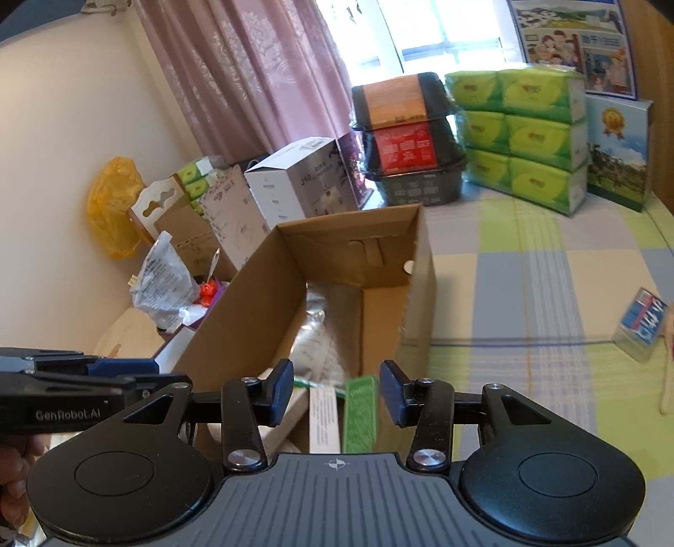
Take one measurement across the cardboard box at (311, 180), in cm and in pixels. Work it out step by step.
Real span ≈ 17.9 cm
Edge pixels: (255, 199), (345, 169)
Apparent span = √((345 − 255)² + (199 − 169)²) = 95 px
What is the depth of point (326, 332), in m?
0.36
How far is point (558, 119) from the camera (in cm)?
33.8
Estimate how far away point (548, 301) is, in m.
0.34
